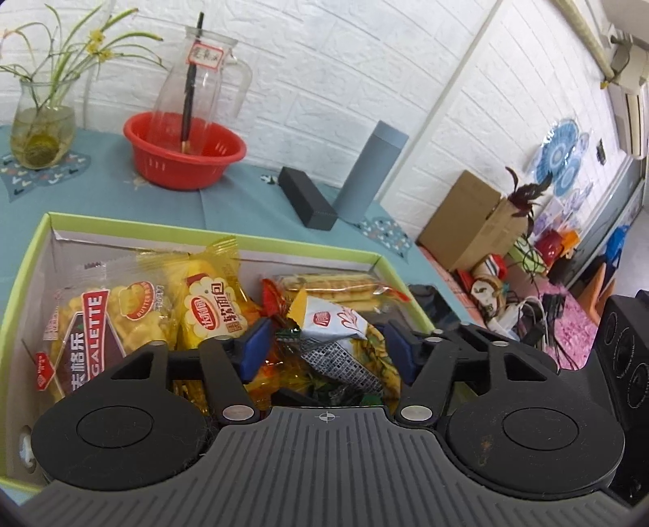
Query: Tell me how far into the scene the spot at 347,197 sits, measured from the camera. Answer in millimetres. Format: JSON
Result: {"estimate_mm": 521}
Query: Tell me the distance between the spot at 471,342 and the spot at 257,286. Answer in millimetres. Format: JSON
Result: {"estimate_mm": 160}
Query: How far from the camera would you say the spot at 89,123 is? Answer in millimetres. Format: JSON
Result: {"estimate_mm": 357}
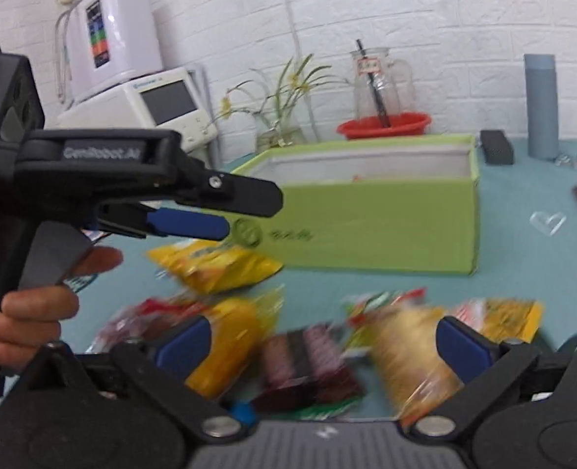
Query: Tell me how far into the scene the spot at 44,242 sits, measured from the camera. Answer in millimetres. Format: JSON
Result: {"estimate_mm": 169}
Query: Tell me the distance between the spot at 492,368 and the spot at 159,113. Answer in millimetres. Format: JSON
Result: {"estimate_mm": 897}
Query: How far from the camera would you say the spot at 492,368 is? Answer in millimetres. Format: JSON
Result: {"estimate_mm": 71}
